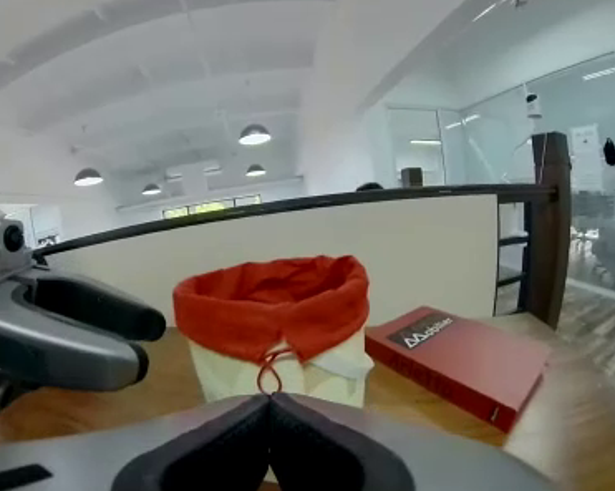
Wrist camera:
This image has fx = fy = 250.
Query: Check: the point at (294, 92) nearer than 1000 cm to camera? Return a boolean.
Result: True
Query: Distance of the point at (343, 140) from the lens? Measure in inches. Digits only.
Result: 140.5
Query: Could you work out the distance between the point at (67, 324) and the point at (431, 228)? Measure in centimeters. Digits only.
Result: 84.3
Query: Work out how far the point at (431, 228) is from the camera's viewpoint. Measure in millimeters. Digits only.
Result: 755
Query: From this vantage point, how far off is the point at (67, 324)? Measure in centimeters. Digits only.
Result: 8.1
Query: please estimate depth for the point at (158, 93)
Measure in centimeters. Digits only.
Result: 329.0
